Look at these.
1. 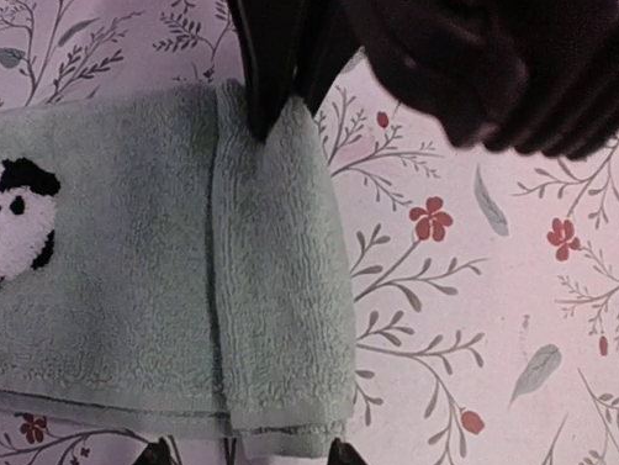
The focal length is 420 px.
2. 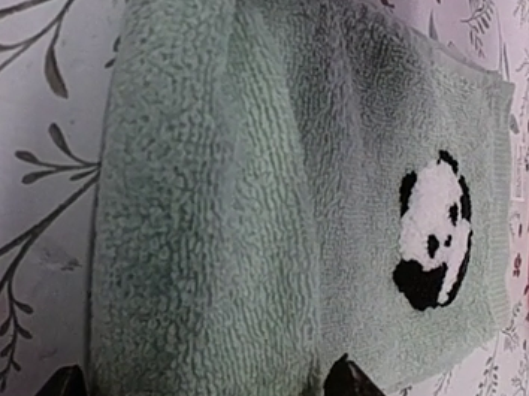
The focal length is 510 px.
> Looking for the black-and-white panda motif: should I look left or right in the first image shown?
left
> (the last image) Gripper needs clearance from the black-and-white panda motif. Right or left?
left
